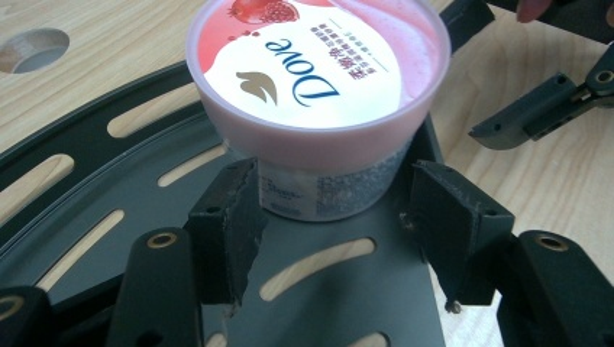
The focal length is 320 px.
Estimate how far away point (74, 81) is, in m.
0.207
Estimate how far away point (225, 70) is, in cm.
10.7
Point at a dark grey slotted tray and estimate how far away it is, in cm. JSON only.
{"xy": [367, 297], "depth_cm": 13.6}
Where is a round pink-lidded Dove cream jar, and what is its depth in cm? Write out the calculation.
Location: (319, 71)
Edges: (206, 110), (427, 110)
Apparent size = 427 - 206 = 221 px
Actual size ≈ 7.6 cm
Distance from the camera = focal length × actual size / apparent size = 320 × 7.6 / 221 = 11.0 cm
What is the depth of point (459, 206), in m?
0.077
